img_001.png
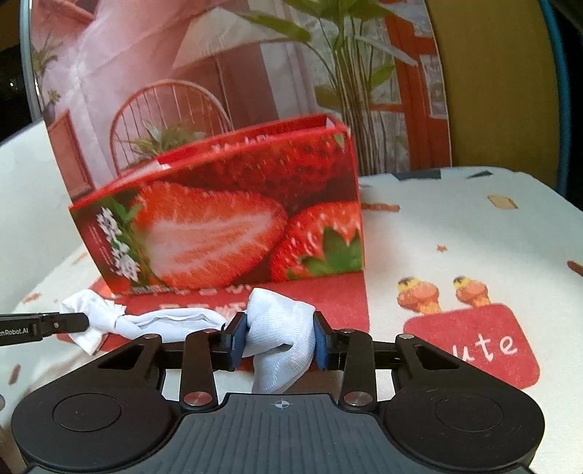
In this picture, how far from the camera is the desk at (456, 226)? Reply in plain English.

Its depth is about 28.2 cm.

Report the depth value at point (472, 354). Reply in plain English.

Roughly 14.9 cm.

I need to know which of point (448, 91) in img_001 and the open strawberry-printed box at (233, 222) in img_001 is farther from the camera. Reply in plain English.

That would be point (448, 91) in img_001.

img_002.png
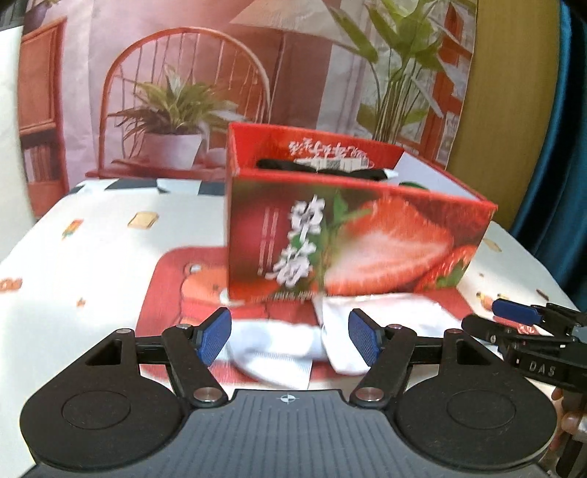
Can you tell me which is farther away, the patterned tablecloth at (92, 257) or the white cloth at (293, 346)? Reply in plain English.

The patterned tablecloth is the farther one.

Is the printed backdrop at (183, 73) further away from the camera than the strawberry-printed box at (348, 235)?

Yep.

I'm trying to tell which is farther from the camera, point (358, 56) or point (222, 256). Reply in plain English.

Point (358, 56), I'd say.

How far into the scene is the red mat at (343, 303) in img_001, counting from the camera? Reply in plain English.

Somewhere near 22.9 cm.

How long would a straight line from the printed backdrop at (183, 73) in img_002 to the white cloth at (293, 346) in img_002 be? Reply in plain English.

Looks like 56.0 cm.

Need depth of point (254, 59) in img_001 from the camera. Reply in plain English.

Roughly 51.2 cm.

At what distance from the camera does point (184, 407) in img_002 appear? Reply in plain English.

5.5 cm or so.

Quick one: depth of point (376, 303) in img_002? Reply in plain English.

About 28.1 cm from the camera.

